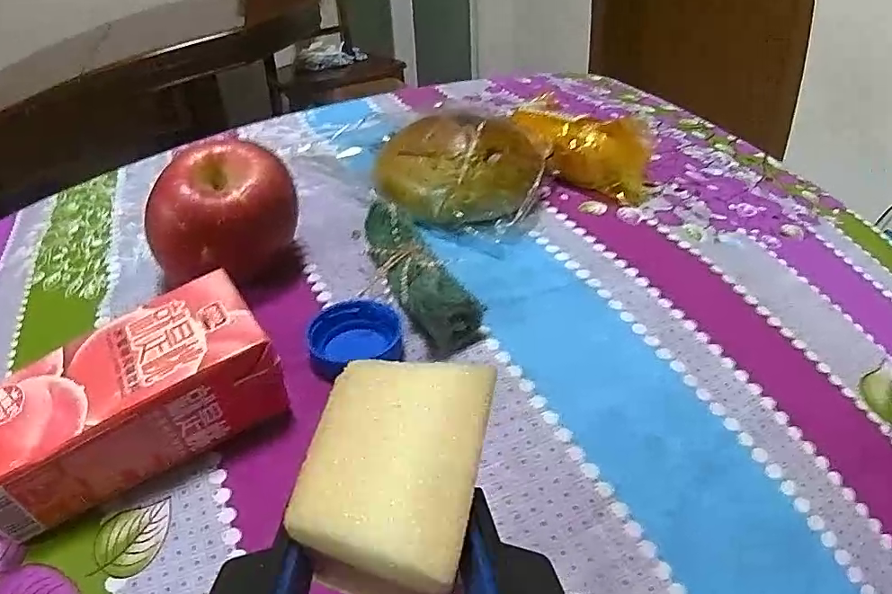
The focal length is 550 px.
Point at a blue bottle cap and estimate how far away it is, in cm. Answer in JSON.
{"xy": [354, 340], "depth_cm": 23.5}
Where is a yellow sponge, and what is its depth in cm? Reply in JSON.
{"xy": [397, 468], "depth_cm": 10.0}
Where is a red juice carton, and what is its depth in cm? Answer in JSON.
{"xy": [119, 410], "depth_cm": 17.0}
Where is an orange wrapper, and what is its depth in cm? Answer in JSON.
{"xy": [591, 149], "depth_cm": 30.1}
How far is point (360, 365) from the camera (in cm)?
11.5
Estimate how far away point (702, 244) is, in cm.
27.2
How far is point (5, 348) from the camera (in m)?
0.263
